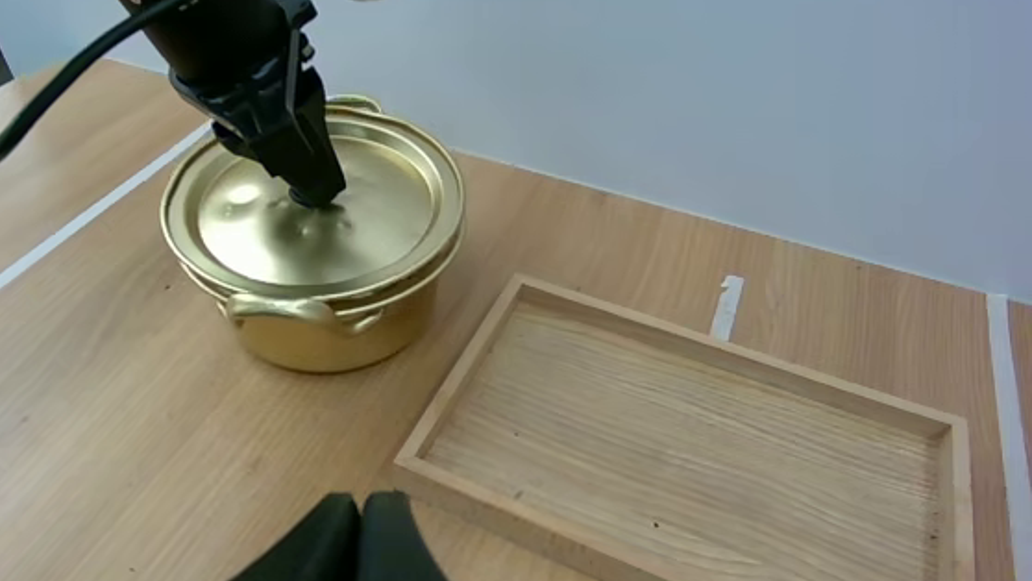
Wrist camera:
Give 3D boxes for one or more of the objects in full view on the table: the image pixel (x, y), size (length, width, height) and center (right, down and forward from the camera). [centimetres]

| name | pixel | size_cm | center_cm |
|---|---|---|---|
| gold pot | [311, 335] | [13.6, 3.8, 7.9] | [-9.6, 2.4, 38.9] |

